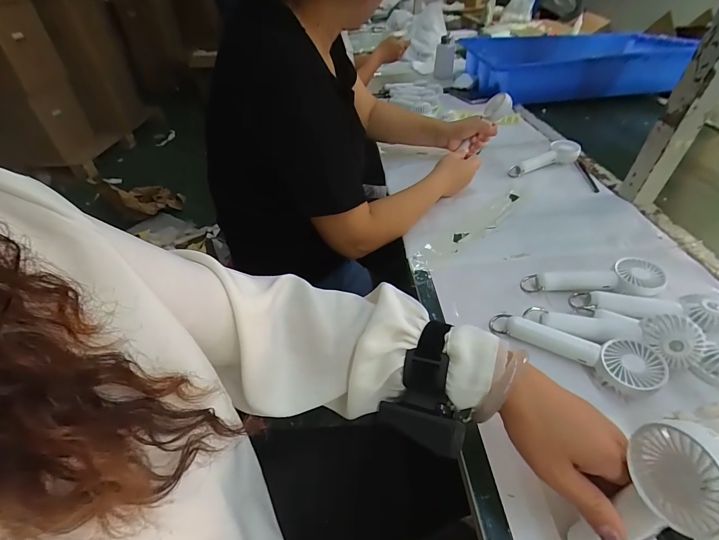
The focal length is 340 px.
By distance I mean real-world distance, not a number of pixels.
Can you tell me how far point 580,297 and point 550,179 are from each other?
0.323m

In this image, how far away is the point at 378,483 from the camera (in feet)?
1.561

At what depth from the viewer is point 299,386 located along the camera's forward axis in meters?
0.307

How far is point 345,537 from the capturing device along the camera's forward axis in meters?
0.444

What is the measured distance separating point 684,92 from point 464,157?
12.17 inches

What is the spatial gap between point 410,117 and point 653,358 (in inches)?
23.00

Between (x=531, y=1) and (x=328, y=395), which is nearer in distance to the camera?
(x=328, y=395)

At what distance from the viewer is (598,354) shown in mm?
359

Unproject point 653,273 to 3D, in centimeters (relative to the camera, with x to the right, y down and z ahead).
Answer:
(36.9, 0.4, 42.9)

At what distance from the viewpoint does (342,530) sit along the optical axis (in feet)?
1.467

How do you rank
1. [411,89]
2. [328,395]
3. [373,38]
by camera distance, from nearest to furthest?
[328,395], [411,89], [373,38]

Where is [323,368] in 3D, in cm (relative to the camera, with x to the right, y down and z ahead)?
(-3.2, 8.6, 30.1)

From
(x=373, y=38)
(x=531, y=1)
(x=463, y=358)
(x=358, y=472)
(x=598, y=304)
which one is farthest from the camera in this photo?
(x=531, y=1)

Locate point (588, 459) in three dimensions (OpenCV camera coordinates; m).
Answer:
(0.155, 0.128, 0.231)

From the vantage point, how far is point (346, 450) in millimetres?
488

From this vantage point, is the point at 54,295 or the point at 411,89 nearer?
the point at 54,295

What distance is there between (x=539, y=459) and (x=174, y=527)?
0.234 m

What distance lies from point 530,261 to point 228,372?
1.429ft

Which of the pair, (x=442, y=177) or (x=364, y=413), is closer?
(x=364, y=413)

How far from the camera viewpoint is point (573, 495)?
0.232m

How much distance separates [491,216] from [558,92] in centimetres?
70.2

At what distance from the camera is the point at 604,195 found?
2.052ft

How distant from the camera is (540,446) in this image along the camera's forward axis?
24.0 cm
